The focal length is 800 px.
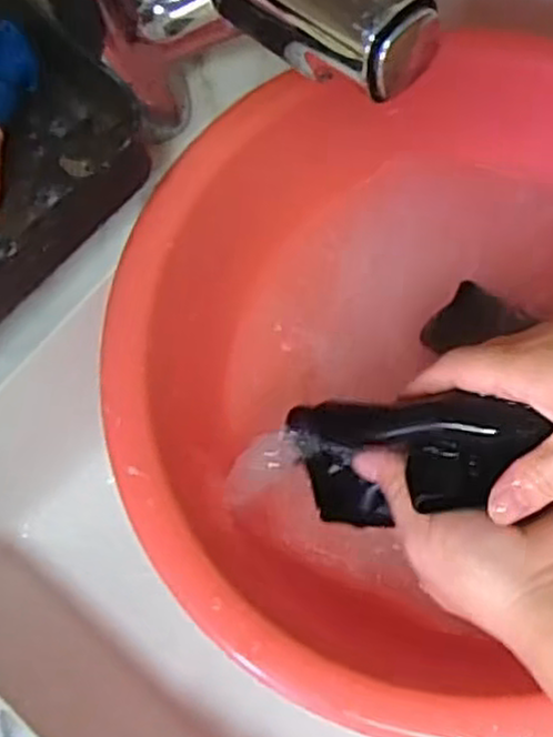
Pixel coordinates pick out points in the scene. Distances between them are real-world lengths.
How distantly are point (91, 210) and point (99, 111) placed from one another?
64mm

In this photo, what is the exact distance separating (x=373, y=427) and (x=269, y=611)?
0.299ft

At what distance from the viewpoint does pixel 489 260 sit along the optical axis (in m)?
0.49

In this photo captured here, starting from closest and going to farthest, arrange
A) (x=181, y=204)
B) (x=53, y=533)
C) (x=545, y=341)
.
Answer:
(x=545, y=341) → (x=181, y=204) → (x=53, y=533)

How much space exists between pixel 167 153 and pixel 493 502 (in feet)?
0.83

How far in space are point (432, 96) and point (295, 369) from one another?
0.18 meters

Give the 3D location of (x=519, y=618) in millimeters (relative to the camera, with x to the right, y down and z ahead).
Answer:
(96, 97, 313)

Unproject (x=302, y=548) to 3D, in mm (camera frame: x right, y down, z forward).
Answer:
(17, 97, 449)

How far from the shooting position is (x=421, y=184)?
0.49 meters

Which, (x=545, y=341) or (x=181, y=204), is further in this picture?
(x=181, y=204)

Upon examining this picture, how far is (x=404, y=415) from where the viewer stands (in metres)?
0.36

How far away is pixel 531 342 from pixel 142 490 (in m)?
0.18

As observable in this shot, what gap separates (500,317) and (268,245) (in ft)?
0.48

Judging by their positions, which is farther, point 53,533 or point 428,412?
point 53,533

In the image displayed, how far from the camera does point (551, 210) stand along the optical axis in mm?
484

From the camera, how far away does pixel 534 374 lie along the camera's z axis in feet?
1.07

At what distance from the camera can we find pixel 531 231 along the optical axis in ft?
1.60

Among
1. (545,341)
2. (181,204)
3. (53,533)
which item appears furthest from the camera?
(53,533)

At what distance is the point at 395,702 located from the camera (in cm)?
34.4

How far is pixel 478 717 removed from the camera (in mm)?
339

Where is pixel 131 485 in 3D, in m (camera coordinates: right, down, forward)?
(-0.062, 0.051, 0.377)

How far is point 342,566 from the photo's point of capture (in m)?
0.45

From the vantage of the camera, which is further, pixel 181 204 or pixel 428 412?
pixel 181 204
